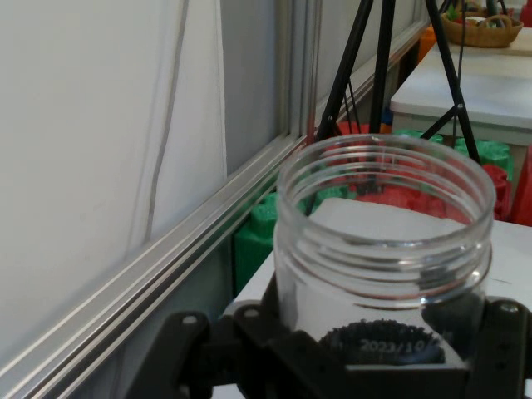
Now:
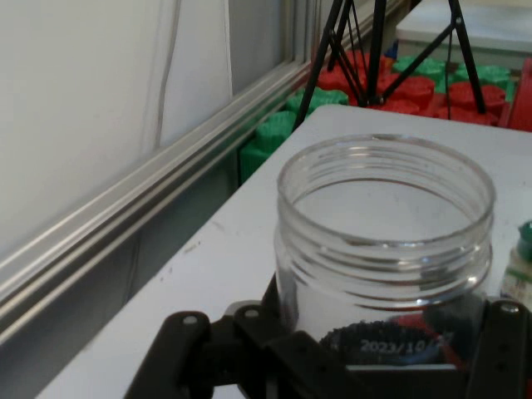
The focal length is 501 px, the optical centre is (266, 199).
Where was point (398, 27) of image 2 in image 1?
[393, 99]
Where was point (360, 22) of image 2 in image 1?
[355, 88]
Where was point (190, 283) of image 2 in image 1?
out of view
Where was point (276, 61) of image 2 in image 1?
[271, 135]
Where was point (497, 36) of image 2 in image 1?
[495, 112]
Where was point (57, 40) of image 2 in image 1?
[42, 141]
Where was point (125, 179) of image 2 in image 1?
[111, 282]
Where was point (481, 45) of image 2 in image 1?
[481, 120]
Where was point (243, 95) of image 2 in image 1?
[239, 174]
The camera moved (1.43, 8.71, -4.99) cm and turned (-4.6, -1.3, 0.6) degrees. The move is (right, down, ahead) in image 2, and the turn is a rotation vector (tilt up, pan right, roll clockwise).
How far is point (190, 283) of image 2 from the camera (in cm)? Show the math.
In image 1: out of view, so can't triangulate
Depth by eye ≈ 52.2 cm
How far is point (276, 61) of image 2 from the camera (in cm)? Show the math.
In image 1: (271, 135)
Lens distortion: small
Corrected for the turn = (271, 135) rotated by (4.6, 1.3, -0.6) degrees = (282, 93)
Shift in y = 93 - 61 = 32 px
Pixels from centre = 93 - 199 = -106 px
Depth = (focal length · move down - pixels from centre · move ahead) / shift = (501 · 8.71 - (-106) · (-4.99)) / 32 = (4363.71 - 528.94) / 32 = 3834.77 / 32 = 119.8 cm
